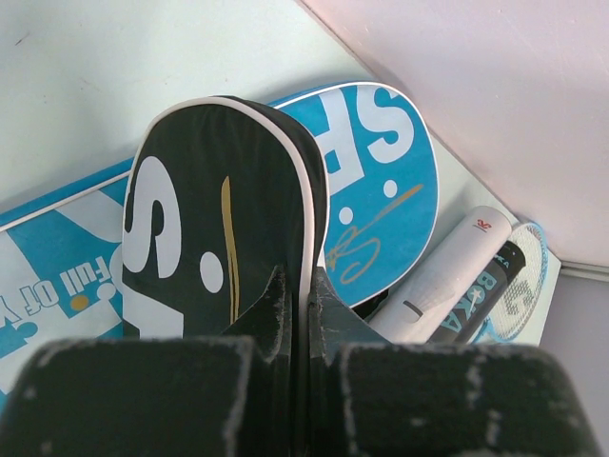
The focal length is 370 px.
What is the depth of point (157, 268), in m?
0.229
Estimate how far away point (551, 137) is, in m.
0.433
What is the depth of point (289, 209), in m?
0.134
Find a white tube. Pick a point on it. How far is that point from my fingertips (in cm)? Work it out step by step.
Where the fingertips would meet: pixel (303, 275), depth ≈ 14.9 cm
White tube: pixel (413, 311), depth ≈ 43.3 cm
Forward = object depth − fingertip depth = 43.3 − 14.9 = 28.4 cm
Right of the fingertips ≈ 12.5 cm
Down from the fingertips ≈ 7.6 cm
Distance = √(forward² + right² + down²) = √(28.4² + 12.5² + 7.6²) = 31.9 cm
